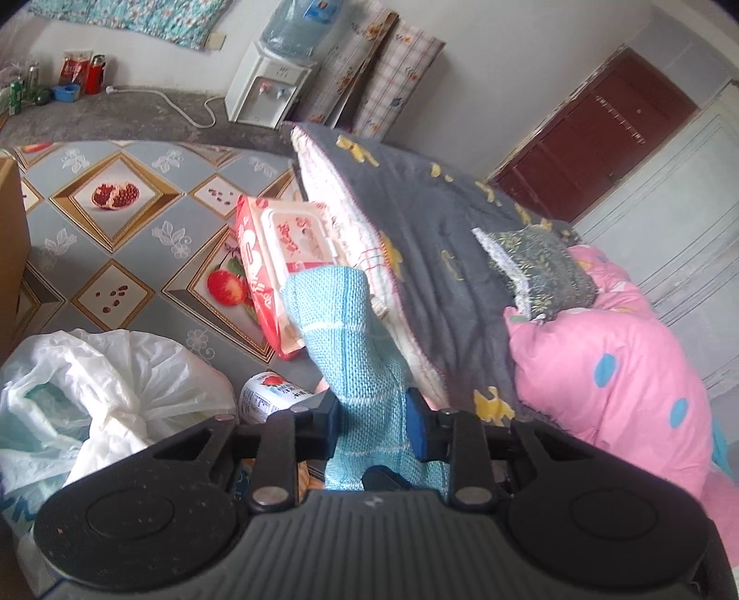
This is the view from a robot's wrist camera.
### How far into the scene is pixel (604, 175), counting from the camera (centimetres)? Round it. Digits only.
196

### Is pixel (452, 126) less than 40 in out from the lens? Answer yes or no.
no

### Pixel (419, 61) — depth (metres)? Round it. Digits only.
1.34

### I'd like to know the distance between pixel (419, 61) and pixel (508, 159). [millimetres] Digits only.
1498

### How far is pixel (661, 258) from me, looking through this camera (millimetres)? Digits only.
1702

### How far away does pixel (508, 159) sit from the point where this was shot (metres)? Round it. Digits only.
2.53

